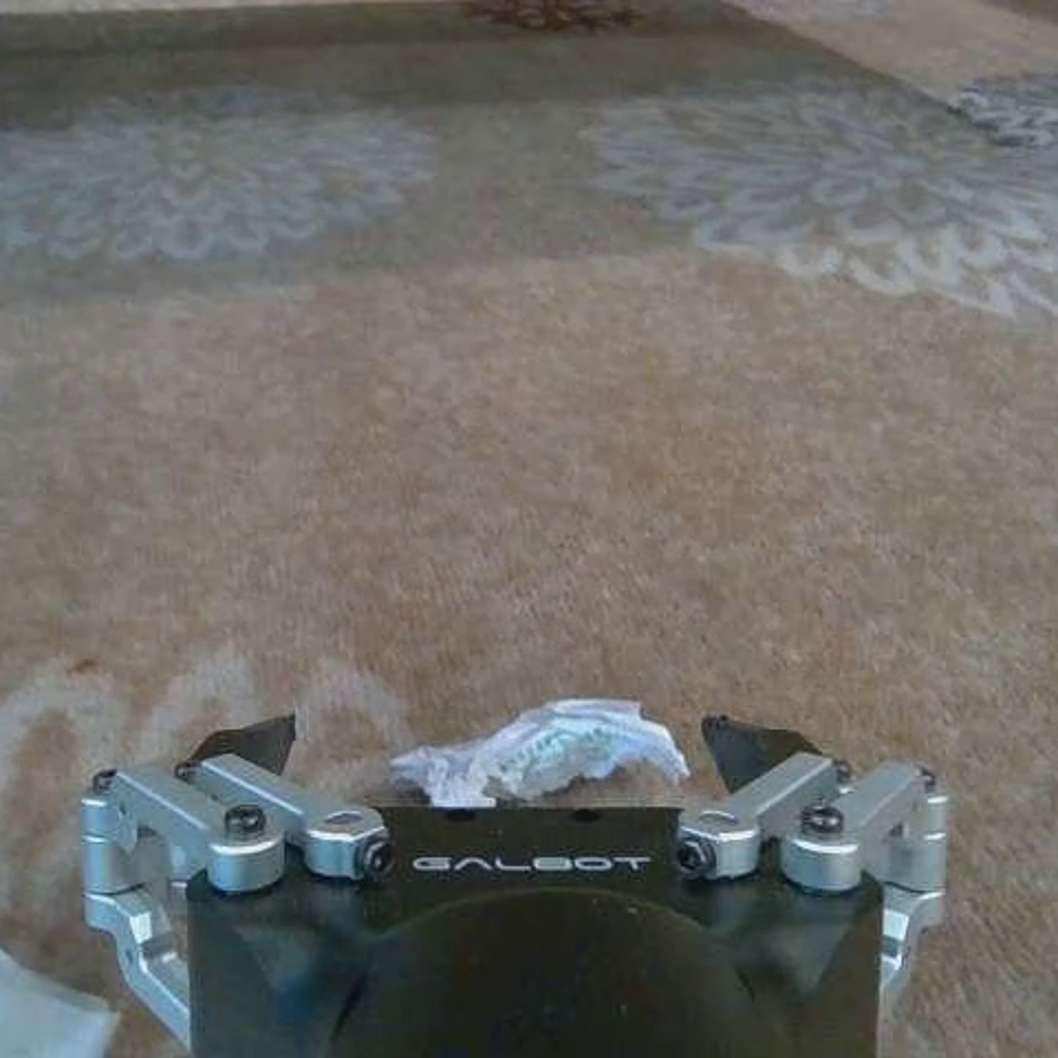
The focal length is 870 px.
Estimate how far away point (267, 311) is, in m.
0.433
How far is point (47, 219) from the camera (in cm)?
51.3
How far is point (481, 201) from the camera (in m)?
0.544
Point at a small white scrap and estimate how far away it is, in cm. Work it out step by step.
Pixel: (565, 739)
Endpoints: (393, 770), (670, 734)
Apparent span = sqrt((670 - 393)^2 + (770 - 734)^2) = 279 px
Actual span: about 7.5 cm
Depth = focal length * actual span / apparent span = 870 * 7.5 / 279 = 23.4 cm
